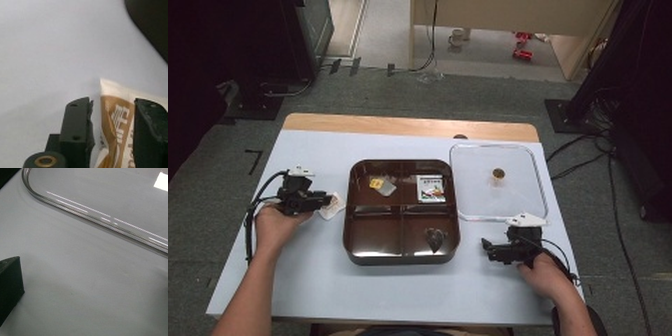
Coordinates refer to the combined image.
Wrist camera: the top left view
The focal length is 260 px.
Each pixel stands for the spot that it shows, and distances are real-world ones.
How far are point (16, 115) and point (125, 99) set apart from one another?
0.05 meters

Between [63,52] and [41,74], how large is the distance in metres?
0.02

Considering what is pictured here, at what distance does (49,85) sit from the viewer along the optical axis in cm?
13.5

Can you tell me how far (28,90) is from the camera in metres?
0.13

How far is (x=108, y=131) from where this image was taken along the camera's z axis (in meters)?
0.12

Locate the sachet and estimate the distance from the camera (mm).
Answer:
(117, 143), 117 mm

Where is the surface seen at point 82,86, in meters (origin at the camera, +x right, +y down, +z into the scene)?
(-0.001, 0.001, 0.137)

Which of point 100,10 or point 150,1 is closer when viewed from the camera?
point 150,1

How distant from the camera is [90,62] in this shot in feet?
0.47

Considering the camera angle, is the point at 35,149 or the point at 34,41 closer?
the point at 35,149

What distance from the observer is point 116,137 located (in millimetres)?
117

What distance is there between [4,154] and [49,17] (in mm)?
80

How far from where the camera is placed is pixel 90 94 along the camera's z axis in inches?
5.33

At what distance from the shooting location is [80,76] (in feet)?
0.46

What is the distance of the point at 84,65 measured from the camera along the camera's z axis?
0.14m

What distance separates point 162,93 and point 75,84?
1.85 inches

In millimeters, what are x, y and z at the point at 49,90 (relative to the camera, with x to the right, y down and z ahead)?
(-18, 3, 134)
